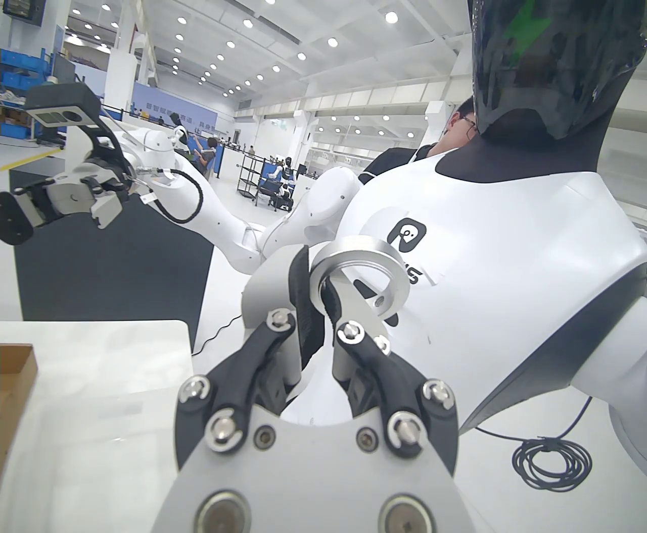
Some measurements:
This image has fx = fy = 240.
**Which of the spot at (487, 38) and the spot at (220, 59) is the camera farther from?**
The spot at (220, 59) is farther.

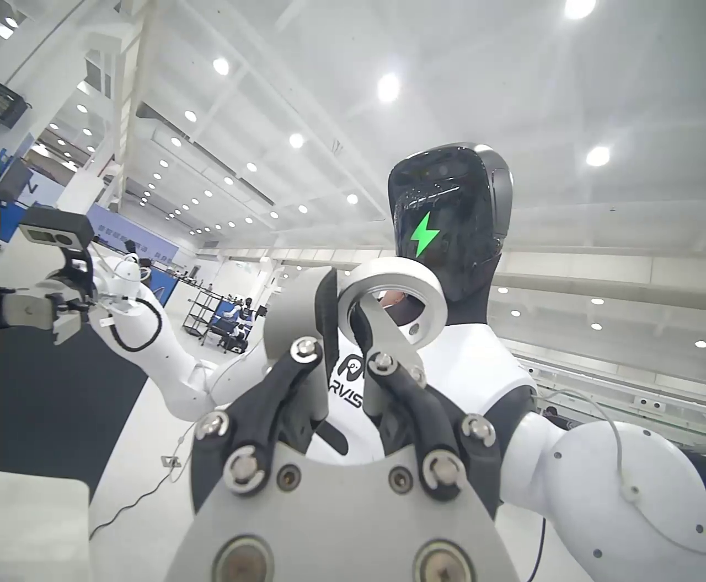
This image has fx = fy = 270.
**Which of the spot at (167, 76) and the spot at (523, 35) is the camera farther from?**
The spot at (167, 76) is farther.

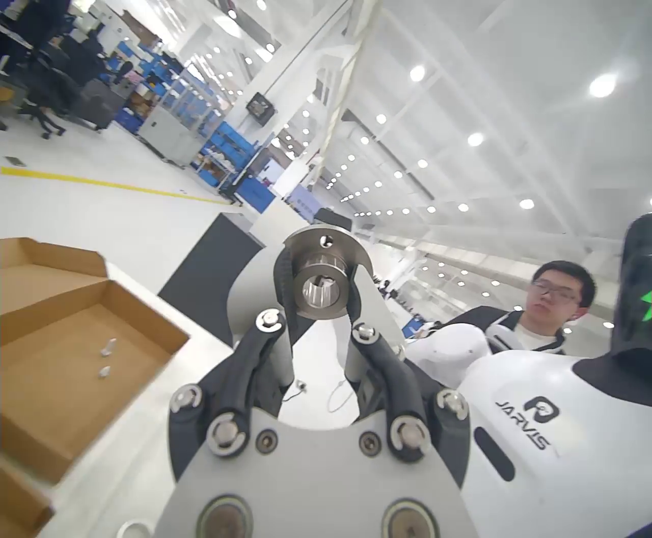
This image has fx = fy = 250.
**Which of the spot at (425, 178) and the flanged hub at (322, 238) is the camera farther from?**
The spot at (425, 178) is farther.

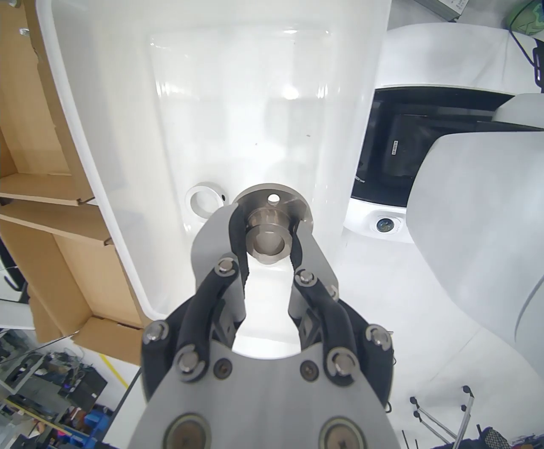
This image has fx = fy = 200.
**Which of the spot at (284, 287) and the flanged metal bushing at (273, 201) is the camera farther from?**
The spot at (284, 287) is farther.

